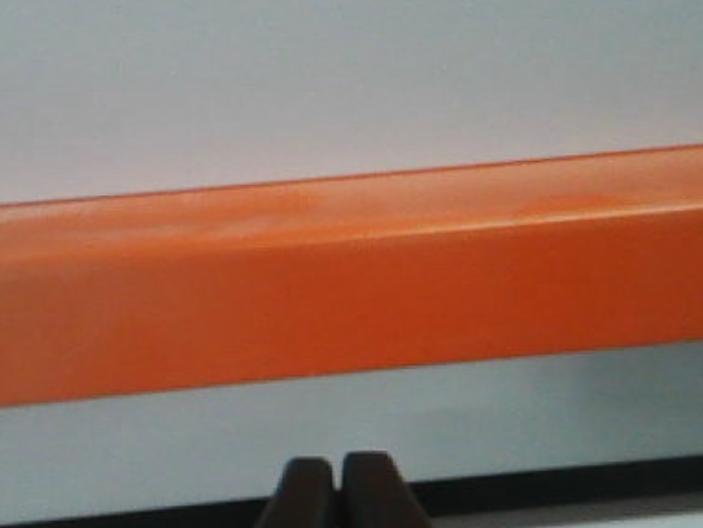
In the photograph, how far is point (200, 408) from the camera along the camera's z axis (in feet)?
0.554

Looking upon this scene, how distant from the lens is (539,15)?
128 millimetres

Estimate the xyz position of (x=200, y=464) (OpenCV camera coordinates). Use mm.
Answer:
(-28, 37, 169)

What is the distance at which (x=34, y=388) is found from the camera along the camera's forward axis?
0.127 m

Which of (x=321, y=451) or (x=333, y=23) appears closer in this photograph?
(x=333, y=23)

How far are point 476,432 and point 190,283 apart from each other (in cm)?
7.4

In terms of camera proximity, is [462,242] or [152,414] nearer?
[462,242]

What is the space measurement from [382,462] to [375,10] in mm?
61

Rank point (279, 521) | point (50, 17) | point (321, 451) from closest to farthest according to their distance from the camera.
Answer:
point (279, 521), point (50, 17), point (321, 451)

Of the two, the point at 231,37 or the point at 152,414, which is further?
the point at 152,414

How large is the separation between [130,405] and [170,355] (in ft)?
0.167

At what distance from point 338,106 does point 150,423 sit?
2.97 inches

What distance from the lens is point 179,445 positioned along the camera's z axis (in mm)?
170

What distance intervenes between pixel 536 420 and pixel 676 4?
0.266 ft

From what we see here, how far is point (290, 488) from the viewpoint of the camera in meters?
0.105

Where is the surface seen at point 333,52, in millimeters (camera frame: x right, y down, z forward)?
(-3, -29, 128)

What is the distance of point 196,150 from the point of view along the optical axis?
0.132 metres

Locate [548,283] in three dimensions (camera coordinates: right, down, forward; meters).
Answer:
(0.027, 0.003, 0.125)

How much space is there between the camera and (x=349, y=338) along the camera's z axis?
4.94 inches

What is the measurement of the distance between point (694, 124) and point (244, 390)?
0.088m

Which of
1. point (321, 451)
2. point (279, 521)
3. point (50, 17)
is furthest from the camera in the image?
point (321, 451)

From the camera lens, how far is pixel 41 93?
126 millimetres

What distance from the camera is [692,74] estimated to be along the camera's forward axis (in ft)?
0.444
